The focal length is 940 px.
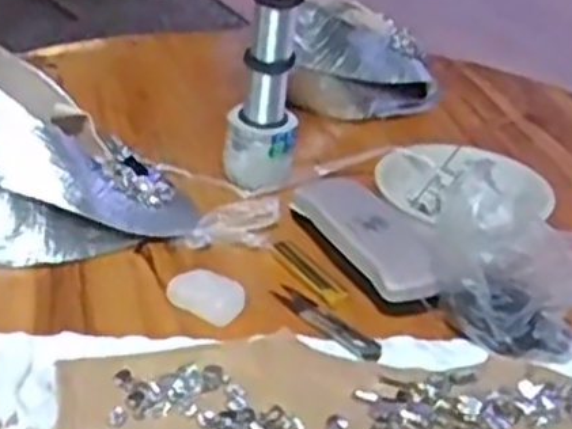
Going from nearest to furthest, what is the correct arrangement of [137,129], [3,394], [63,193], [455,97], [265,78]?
[3,394] < [63,193] < [265,78] < [137,129] < [455,97]

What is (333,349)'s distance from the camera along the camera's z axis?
2.125ft

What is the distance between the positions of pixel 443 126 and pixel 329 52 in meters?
0.152

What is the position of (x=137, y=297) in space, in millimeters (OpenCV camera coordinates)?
(-108, 61, 675)

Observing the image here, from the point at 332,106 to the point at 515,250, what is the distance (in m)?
0.356

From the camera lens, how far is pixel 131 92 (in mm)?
973

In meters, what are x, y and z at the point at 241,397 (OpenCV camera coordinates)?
(-0.028, 0.114, 0.583)

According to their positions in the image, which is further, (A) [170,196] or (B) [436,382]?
(A) [170,196]

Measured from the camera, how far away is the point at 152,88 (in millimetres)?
979

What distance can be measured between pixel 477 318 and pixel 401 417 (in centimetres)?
11.4

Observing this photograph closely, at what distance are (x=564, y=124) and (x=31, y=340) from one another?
64.9 cm

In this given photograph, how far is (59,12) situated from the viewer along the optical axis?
2793 mm

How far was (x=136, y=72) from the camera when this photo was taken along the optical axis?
0.998m

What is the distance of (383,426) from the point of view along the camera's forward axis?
578 mm

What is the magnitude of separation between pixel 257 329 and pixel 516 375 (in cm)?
18.0

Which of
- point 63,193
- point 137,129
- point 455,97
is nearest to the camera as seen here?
point 63,193

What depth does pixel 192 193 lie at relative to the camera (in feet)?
2.667

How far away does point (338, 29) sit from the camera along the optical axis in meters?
0.907

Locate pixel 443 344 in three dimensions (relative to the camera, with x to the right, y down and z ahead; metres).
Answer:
(0.112, 0.092, 0.675)

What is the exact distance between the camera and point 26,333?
62.5 centimetres

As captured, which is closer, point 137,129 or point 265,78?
point 265,78

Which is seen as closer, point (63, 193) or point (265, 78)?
point (63, 193)

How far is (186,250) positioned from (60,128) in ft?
0.477
